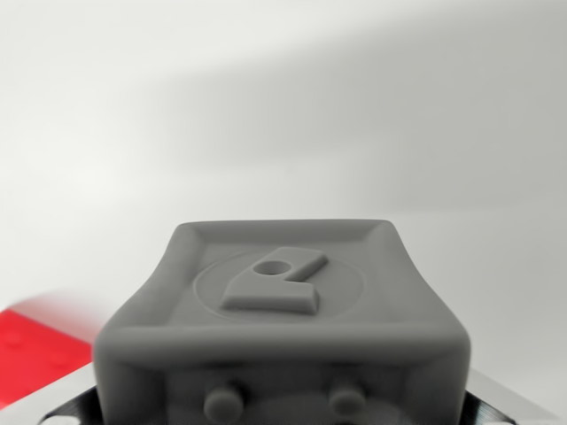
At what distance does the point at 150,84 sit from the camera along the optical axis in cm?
20.0

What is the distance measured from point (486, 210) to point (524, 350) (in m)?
0.083

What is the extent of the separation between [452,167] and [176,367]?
17.4 cm

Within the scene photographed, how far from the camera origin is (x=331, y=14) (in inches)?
7.53

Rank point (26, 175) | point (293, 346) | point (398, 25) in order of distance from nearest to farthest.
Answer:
point (293, 346), point (398, 25), point (26, 175)

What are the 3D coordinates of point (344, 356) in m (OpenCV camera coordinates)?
(0.008, 0.022, 0.070)

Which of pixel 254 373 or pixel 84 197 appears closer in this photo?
pixel 254 373

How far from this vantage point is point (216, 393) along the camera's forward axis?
0.070m

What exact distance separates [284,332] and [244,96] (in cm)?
15.0

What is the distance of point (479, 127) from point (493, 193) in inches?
1.28

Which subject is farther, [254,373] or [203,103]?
[203,103]

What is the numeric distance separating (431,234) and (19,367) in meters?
0.203

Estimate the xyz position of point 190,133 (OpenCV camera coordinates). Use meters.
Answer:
(-0.046, -0.037, 0.206)

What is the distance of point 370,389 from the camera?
0.072m

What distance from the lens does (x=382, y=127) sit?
0.671 ft

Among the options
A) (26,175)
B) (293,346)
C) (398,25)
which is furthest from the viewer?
(26,175)

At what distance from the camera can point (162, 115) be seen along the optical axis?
0.204 metres

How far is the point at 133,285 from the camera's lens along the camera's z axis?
229mm

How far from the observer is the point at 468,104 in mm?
201

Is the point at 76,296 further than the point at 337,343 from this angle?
Yes

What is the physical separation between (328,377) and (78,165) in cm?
18.2

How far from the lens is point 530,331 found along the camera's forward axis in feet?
0.772

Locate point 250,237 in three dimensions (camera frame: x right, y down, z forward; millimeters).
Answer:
(-10, 6, 106)
